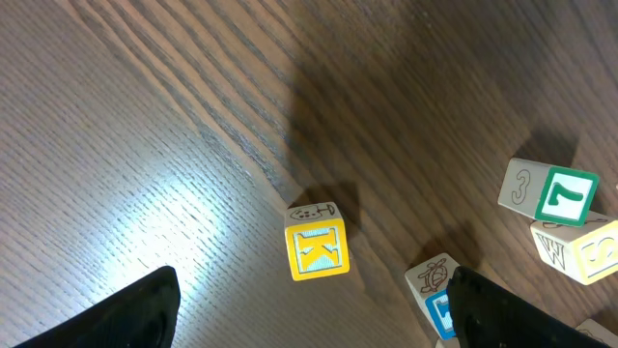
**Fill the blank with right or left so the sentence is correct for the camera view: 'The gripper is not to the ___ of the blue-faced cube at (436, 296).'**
right

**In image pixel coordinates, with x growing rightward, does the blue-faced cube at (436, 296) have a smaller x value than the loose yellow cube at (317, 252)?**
no

